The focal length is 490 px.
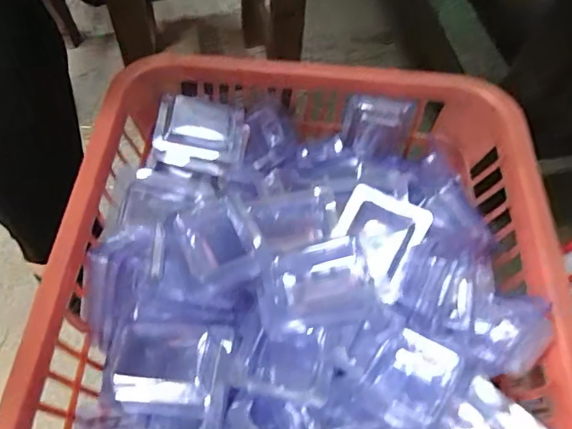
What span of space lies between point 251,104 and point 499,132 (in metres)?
0.234

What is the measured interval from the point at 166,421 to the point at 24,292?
53.8 cm

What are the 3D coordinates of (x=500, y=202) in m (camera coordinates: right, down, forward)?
(0.185, -0.011, 0.453)

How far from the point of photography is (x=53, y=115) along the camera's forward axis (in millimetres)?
464

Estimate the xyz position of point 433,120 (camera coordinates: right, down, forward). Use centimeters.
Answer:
(14.6, -9.5, 50.7)

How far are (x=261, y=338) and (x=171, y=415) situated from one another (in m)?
0.083

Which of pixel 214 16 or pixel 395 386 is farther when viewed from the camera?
pixel 214 16

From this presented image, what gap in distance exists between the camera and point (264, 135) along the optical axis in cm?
52.3

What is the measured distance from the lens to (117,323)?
0.369 metres

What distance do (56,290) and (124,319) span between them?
0.181ft

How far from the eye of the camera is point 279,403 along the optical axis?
35.4cm

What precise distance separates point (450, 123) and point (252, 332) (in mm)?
290

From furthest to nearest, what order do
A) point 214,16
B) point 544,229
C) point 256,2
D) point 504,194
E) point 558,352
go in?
point 214,16
point 256,2
point 504,194
point 544,229
point 558,352

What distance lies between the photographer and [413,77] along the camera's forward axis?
19.31 inches

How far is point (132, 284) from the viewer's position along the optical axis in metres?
0.380

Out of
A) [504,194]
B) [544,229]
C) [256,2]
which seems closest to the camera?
[544,229]

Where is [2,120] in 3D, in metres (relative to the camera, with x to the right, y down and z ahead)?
(-0.262, -0.087, 0.427)

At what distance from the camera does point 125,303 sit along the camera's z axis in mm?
374

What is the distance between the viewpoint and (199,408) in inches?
12.56

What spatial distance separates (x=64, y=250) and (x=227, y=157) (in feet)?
0.599

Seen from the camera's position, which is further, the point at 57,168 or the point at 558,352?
the point at 57,168

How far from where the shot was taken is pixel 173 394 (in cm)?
32.4

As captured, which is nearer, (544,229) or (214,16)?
(544,229)
